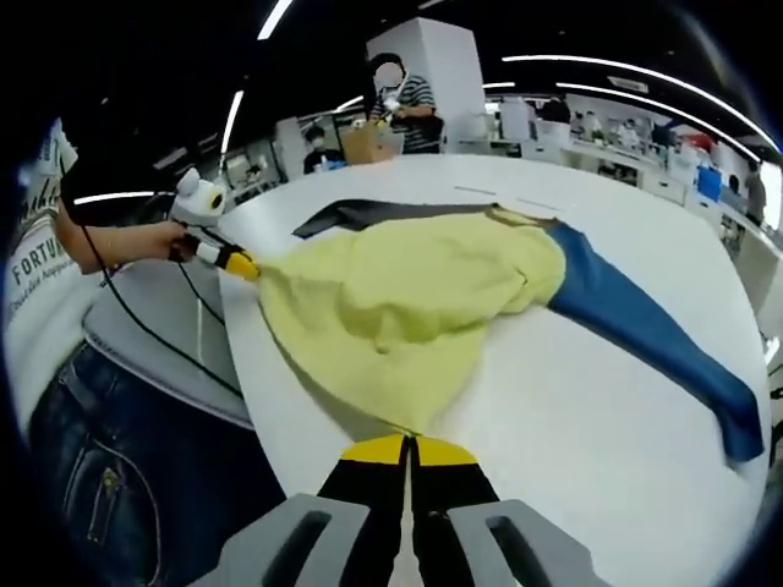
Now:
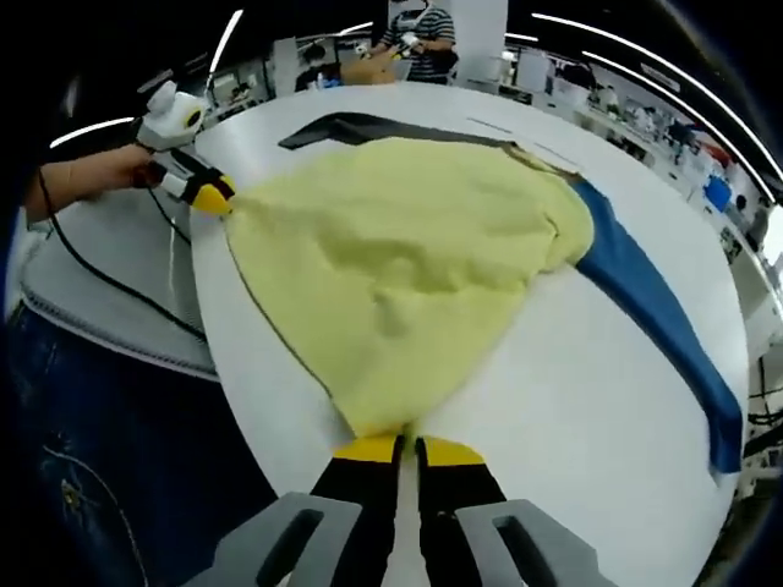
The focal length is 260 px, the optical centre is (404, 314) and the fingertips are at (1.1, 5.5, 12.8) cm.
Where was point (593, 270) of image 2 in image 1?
[564, 305]
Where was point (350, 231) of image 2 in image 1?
[354, 301]
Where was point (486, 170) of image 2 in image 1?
[467, 236]
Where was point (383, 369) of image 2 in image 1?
[382, 402]
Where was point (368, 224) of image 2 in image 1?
[369, 295]
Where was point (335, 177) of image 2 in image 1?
[342, 259]
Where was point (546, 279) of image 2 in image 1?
[515, 319]
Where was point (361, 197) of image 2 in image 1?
[363, 275]
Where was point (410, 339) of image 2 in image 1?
[398, 382]
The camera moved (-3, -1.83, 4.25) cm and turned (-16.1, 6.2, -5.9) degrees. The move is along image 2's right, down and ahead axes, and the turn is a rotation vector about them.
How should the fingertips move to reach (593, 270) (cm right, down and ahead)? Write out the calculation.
Match in image 1: (564, 305)
Lens distortion: too large to triangulate
Depth ~ 17.7 cm
Right of the camera ~ 16.1 cm
Down from the camera ~ -3.8 cm
From the fingertips = (right, down, depth) - fingertips = (16.1, -3.8, 17.7) - (1.1, 5.5, 12.8) = (15.0, -9.3, 4.9) cm
Between the fingers? no
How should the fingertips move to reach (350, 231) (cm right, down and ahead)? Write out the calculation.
Match in image 1: (354, 301)
Lens distortion: too large to triangulate
Depth ~ 18.8 cm
Right of the camera ~ -4.1 cm
Down from the camera ~ -6.4 cm
From the fingertips = (right, down, depth) - fingertips = (-4.1, -6.4, 18.8) - (1.1, 5.5, 12.8) = (-5.2, -11.9, 6.0) cm
Between the fingers? no
